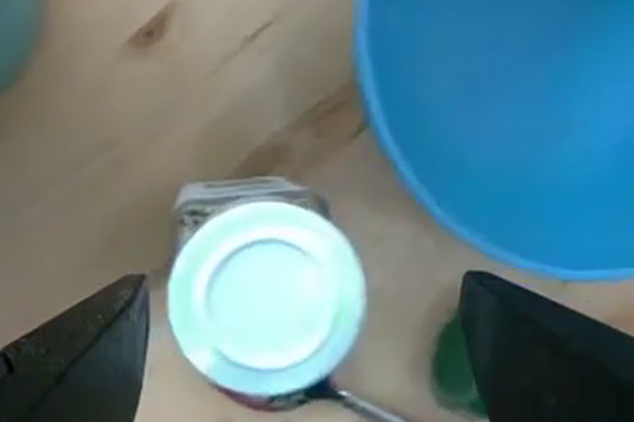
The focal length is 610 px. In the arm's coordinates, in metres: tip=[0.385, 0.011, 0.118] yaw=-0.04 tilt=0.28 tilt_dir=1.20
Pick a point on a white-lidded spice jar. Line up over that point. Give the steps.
White-lidded spice jar: at (263, 295)
Where the gripper would land: (288, 267)
Offset right in the picture ≈ -0.005 m
Offset up in the picture ≈ -0.006 m
Picture right, in the arm's axes = (cos(yaw), sin(yaw)) = (cos(-0.04), sin(-0.04)) = (0.999, -0.040)
Picture up, in the arm's axes = (-sin(yaw), cos(yaw)) = (0.040, 0.999)
Move = offset right × picture right + offset up × picture up = -0.005 × (0.999, -0.040) + (-0.006) × (0.040, 0.999) = (-0.005, -0.006) m
New position = tip + move = (0.385, 0.011) + (-0.005, -0.006) = (0.380, 0.005) m
Length of the move = √((-0.005)² + (-0.006)²) = 0.008 m
Lined up before the move (within 0.02 m)? 0.008 < 0.02, so yes
